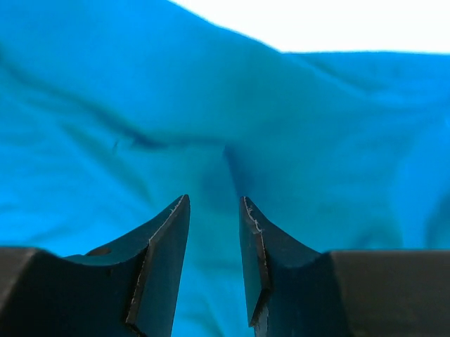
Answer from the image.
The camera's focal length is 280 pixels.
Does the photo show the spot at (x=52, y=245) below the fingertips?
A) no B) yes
B
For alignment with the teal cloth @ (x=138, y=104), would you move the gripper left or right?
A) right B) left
B
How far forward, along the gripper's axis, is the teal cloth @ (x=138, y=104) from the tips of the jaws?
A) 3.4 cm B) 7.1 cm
B
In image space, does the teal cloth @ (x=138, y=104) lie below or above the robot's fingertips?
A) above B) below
A
